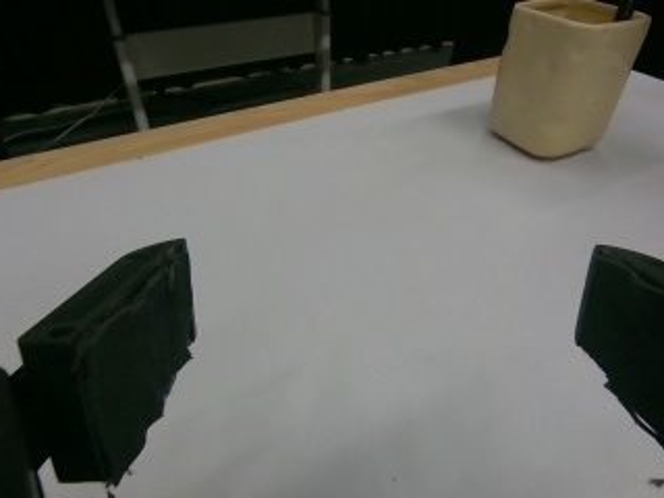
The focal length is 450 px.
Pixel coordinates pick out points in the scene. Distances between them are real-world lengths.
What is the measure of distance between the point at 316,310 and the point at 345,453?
8.3 centimetres

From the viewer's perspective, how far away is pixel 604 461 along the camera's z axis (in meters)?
0.19

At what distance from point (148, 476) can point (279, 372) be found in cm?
7.0

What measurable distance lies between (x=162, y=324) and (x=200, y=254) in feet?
0.71

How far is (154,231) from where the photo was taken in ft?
1.01

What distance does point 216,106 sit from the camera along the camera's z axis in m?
1.98

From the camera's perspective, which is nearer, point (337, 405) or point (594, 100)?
point (337, 405)

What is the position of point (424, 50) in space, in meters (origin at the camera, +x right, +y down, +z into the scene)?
(0.531, -1.138, 2.568)

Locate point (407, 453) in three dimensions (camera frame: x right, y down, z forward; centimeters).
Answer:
(3.2, 8.7, 19.1)

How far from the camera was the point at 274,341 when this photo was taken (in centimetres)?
23.7

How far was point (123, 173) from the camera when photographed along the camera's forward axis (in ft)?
1.20

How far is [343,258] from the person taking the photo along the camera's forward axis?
28.8cm

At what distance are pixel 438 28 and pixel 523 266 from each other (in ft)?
8.53

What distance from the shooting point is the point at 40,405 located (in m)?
0.06

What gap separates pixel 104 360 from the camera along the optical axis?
0.07 meters

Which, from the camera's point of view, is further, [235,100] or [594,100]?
[235,100]

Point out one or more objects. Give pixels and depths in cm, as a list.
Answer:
- cup (563, 79): 33.9 cm

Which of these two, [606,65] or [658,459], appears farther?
[606,65]
